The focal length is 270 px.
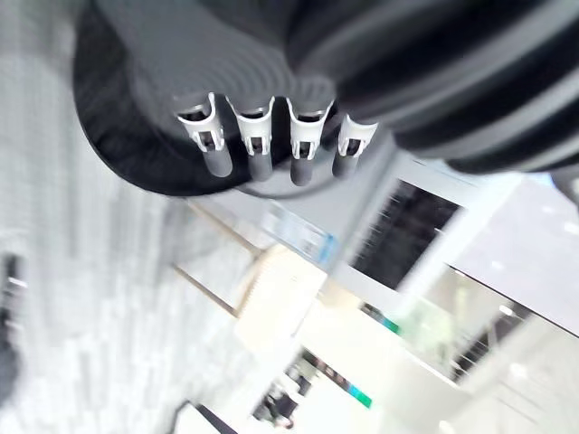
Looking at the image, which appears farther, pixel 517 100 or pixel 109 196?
pixel 109 196

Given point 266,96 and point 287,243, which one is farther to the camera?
point 287,243

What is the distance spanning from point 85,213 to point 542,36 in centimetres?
90.8

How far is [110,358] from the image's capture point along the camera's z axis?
1.079 m

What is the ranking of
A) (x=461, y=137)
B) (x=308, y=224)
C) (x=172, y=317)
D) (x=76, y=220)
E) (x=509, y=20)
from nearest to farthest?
(x=509, y=20) < (x=461, y=137) < (x=308, y=224) < (x=76, y=220) < (x=172, y=317)

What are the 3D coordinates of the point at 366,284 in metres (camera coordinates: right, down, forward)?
(0.109, 0.091, 0.422)

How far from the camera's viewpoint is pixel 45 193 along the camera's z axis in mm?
624

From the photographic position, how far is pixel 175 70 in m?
0.067

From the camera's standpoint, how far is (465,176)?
309 millimetres

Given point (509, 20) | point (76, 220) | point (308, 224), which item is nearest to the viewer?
point (509, 20)

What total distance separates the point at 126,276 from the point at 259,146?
1.012 metres

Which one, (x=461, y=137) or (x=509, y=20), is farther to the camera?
(x=461, y=137)

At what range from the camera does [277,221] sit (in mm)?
483

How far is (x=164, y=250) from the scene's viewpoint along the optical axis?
1006mm

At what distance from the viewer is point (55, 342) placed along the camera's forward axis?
33.77 inches

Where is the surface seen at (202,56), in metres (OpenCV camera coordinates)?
(-0.022, -0.039, 0.063)

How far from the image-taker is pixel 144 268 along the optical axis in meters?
0.979

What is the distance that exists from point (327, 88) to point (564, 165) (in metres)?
0.071

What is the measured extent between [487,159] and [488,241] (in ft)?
1.257

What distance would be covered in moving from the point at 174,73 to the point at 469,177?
1.083 feet

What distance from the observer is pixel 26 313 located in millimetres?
739

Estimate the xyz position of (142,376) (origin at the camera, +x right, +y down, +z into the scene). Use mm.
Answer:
(-729, 718, 1300)

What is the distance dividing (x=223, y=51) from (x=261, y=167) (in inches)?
4.04
